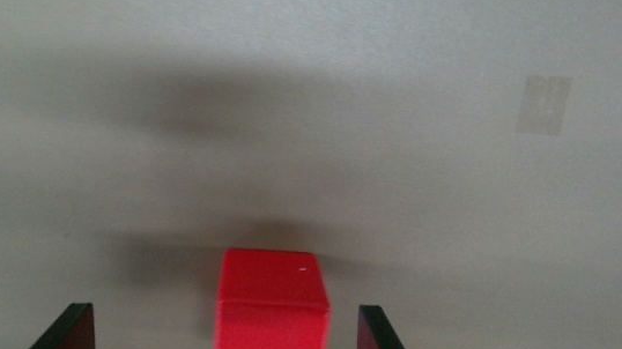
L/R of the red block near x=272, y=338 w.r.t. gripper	Right.
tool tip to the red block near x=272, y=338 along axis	3 centimeters.
